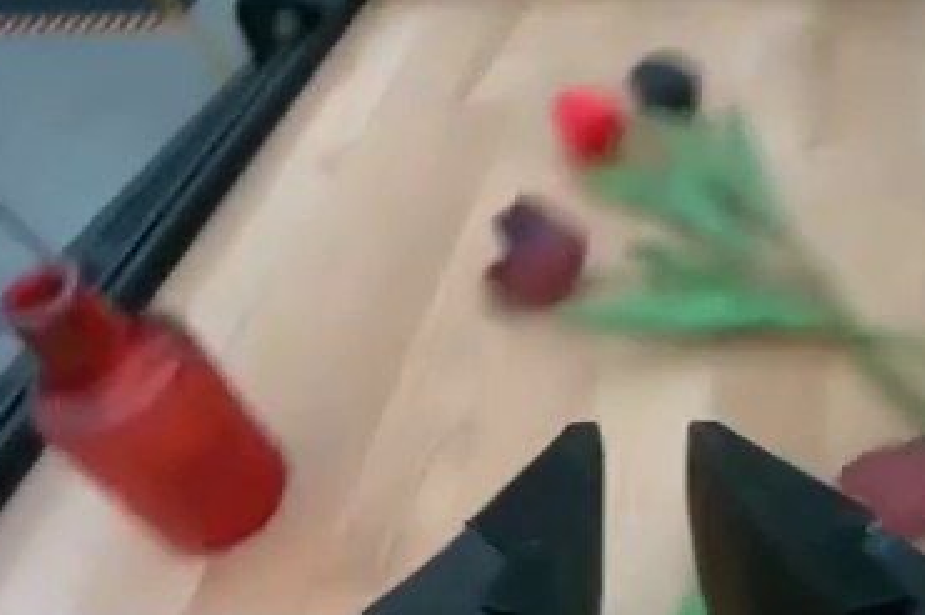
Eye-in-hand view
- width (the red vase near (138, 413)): 5.7 centimetres
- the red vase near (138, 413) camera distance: 26.8 centimetres
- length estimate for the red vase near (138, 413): 13.0 centimetres
